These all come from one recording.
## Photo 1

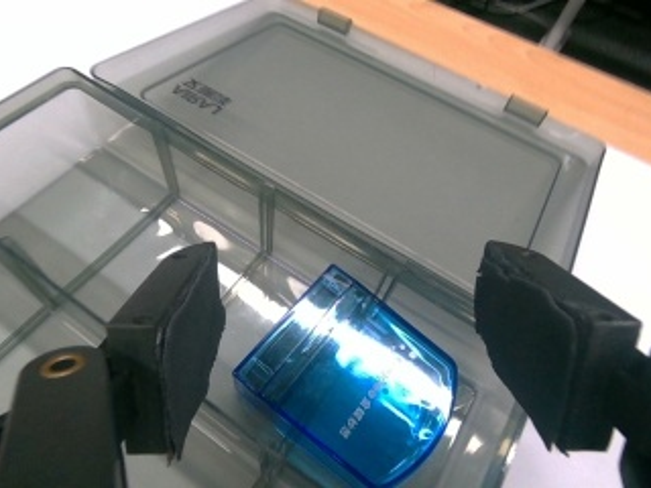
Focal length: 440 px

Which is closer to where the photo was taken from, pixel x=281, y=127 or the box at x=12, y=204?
box at x=12, y=204
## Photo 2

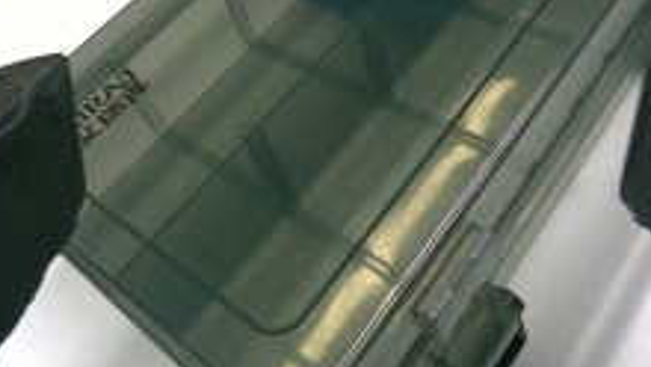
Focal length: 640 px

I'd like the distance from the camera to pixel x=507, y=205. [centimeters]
13.3
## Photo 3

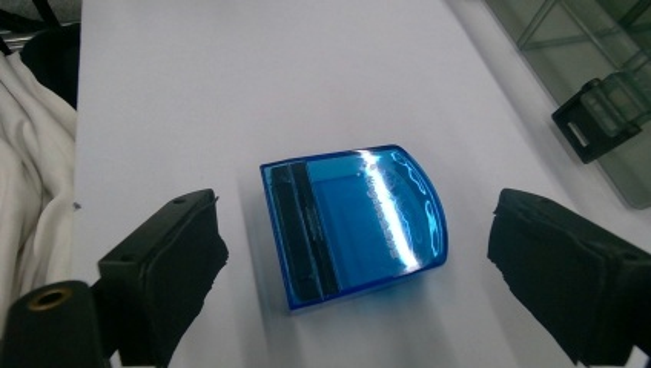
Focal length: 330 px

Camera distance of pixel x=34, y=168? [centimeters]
17.3
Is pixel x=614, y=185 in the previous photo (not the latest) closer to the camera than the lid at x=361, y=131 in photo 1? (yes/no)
yes
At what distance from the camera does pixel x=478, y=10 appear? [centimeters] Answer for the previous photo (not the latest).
22.3
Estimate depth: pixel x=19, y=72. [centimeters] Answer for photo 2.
8.8
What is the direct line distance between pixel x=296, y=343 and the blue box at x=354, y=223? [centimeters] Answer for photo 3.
4.6
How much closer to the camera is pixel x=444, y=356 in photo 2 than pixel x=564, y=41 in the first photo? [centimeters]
134.1
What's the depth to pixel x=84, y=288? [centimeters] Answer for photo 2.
20.0
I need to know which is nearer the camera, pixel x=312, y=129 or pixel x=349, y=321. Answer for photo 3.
pixel x=349, y=321
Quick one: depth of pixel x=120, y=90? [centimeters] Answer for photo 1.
16.3
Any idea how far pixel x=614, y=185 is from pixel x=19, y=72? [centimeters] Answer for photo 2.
15.2
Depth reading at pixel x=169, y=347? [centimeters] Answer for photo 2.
13.6
